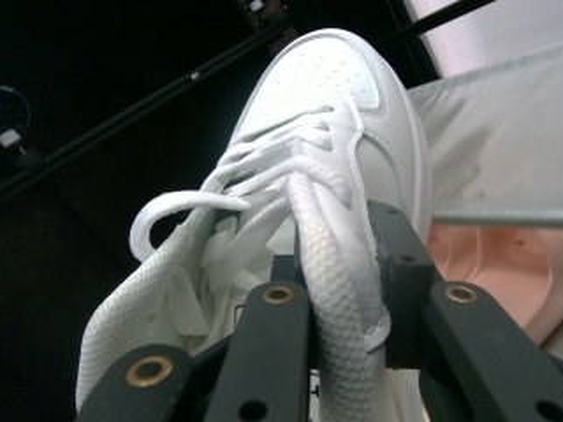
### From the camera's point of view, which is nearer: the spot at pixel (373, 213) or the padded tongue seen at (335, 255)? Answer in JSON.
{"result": "padded tongue seen at (335, 255)"}

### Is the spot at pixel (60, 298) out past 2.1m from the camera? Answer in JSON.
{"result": false}

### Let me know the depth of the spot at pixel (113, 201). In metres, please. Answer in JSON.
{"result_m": 1.202}

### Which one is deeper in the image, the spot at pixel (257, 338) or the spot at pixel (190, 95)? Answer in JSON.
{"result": "spot at pixel (190, 95)"}

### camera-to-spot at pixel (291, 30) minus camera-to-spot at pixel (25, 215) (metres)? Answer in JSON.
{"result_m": 0.326}

